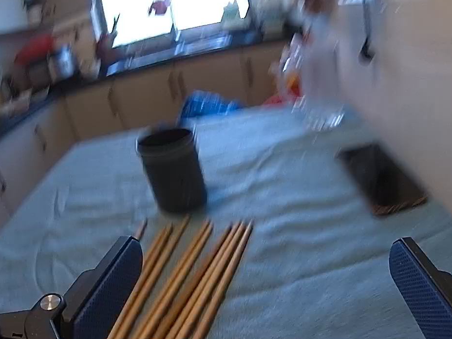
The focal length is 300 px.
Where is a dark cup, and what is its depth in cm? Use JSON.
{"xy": [173, 171], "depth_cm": 35.8}
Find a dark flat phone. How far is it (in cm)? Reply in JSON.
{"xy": [384, 178], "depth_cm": 38.3}
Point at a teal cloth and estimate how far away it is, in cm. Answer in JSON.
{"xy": [320, 303], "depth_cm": 24.3}
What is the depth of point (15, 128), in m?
1.020
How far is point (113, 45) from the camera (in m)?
1.727
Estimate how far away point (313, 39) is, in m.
1.304
